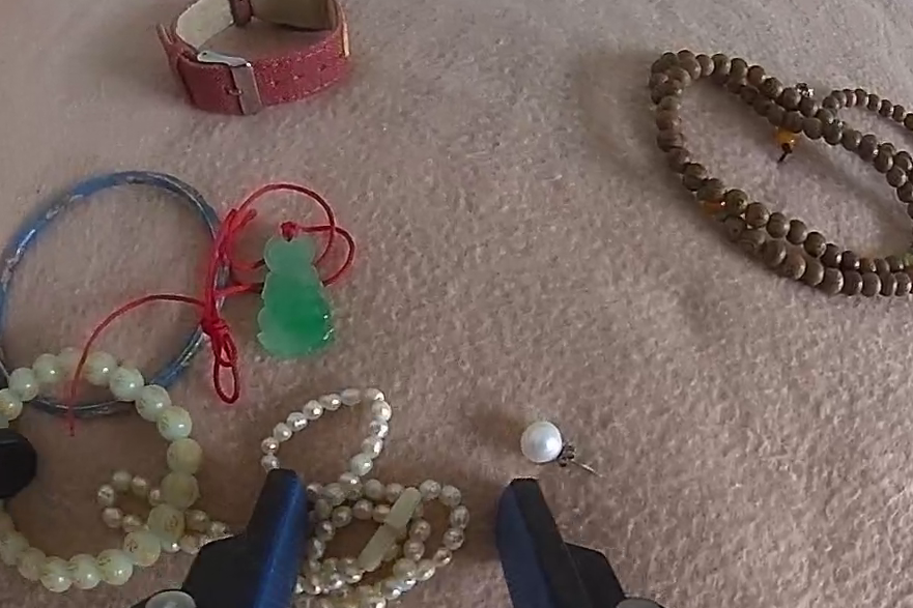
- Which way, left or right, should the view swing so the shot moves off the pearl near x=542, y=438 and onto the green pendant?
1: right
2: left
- 2
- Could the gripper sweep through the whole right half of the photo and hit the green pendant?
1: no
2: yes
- 1
